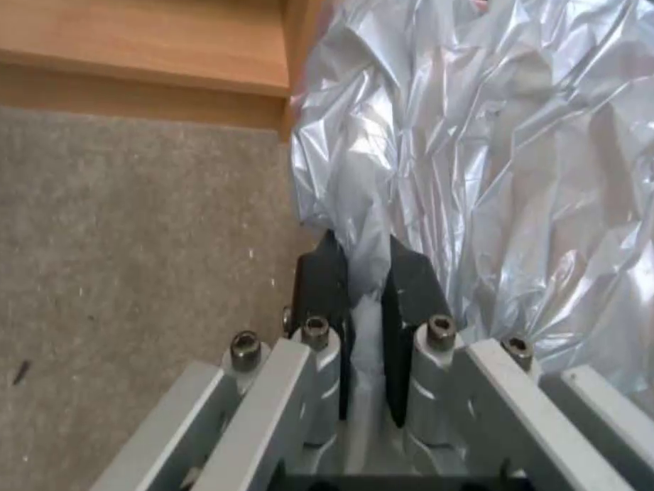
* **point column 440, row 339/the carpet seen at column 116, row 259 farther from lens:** the carpet seen at column 116, row 259
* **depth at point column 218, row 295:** 34.4 cm
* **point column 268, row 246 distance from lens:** 37.7 cm
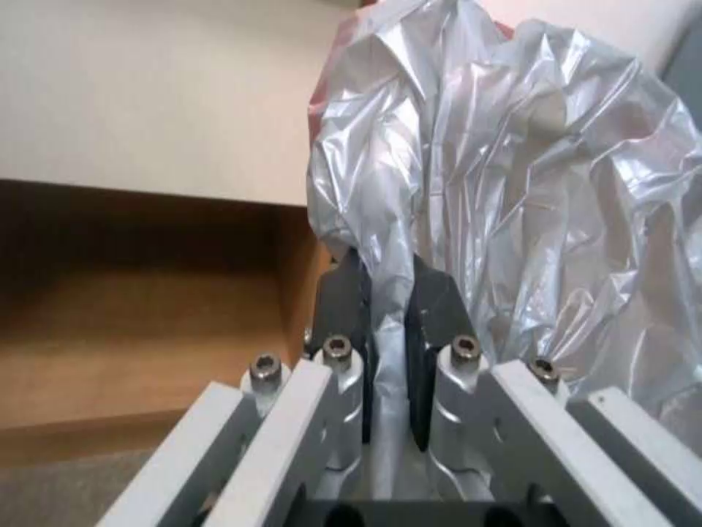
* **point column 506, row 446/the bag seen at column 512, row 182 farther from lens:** the bag seen at column 512, row 182
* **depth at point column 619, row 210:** 14.2 cm
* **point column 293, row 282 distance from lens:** 49.3 cm
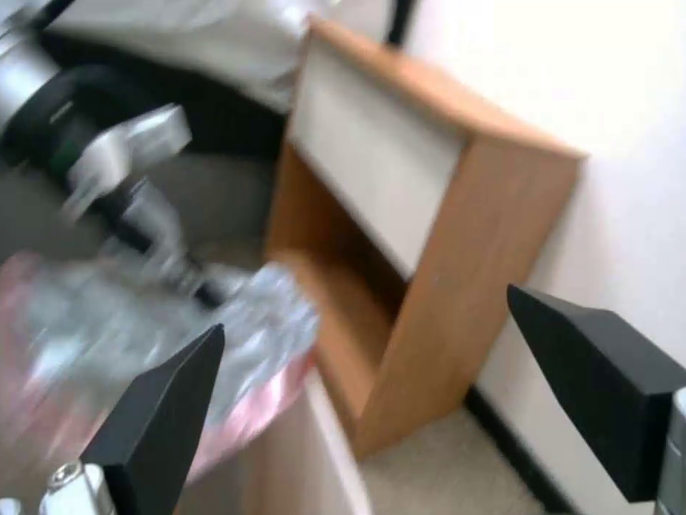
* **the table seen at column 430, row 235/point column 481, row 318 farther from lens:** point column 481, row 318
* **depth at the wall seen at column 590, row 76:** 56.0 cm
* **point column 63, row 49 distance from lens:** 50.2 cm
